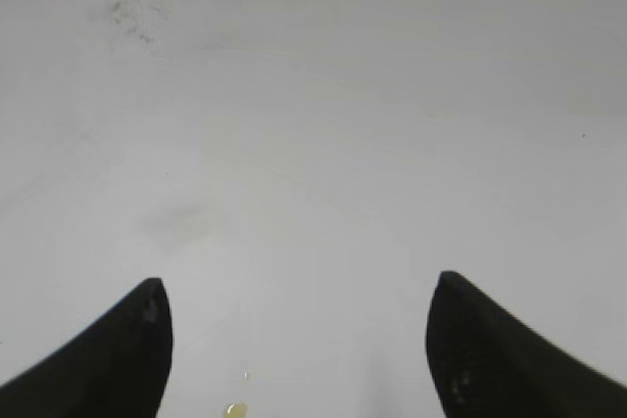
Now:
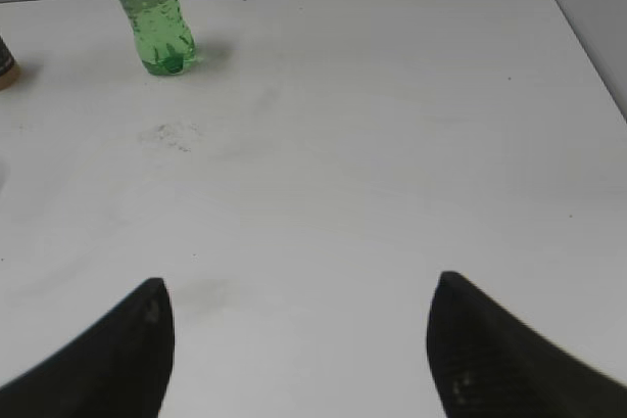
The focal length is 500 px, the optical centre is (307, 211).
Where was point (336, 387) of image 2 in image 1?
[321, 324]
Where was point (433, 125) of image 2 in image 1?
[443, 13]
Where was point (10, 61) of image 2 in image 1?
out of view
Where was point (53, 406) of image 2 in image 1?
on the gripper
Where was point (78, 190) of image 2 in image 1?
[26, 90]
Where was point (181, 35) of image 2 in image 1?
out of view
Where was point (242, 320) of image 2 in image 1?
[224, 252]
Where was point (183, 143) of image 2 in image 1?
[144, 30]
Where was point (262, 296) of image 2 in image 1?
[245, 226]
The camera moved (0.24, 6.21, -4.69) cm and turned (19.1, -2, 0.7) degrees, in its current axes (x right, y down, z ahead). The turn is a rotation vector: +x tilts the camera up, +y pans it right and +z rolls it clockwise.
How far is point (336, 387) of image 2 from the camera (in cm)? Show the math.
In image 1: (321, 324)
Lens distortion: small
Corrected for the turn = (321, 324) rotated by (-19.1, 2, -0.7) degrees = (345, 522)
Shift in y = 522 - 387 = 135 px
Pixels from centre = 522 - 211 = 311 px
Depth = (focal length · move down - pixels from centre · move ahead) / shift = (500 · 6.21 - 311 · (-4.69)) / 135 = (3105 - (-1458.59)) / 135 = 4563.59 / 135 = 33.8 cm
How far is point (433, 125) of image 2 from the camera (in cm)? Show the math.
In image 1: (443, 13)
Lens distortion: small
Corrected for the turn = (443, 13) rotated by (-19.1, 2, -0.7) degrees = (450, 187)
Shift in y = 187 - 125 = 62 px
Pixels from centre = 187 - 211 = -24 px
Depth = (focal length · move down - pixels from centre · move ahead) / shift = (500 · 6.21 - (-24) · (-4.69)) / 62 = (3105 - 112.56) / 62 = 2992.44 / 62 = 48.3 cm
